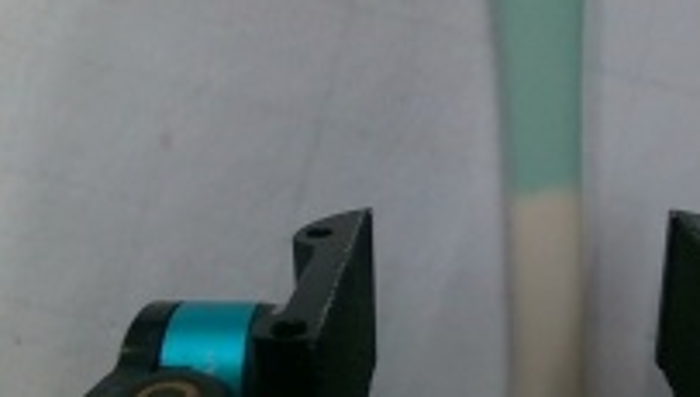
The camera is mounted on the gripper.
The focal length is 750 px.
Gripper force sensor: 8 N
Estimate the true distance between the teal handle seen at (536, 29) and the surface at (270, 184). Reply in plain English. Around 5.1 centimetres.
Work out how far the teal handle seen at (536, 29) is from the camera's viewpoint. Reply in plain English. 12.3 centimetres from the camera.
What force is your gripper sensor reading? 8 N
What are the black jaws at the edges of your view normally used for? Gripping and holding objects
Q: distance between the surface at (643, 264) and the surface at (56, 288)? Reply in plain English. About 9.5 centimetres.
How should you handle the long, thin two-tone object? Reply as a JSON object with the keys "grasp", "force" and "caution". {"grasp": "close the jaws across its narrow width", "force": "gentle to moderate", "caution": "lift slowly and watch for it tipping or slipping"}
Looking at this photo, what's the depth of the surface at (270, 184)? Reply in plain English. Looks like 12.4 centimetres.
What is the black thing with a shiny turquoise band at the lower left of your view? Part of my gripper
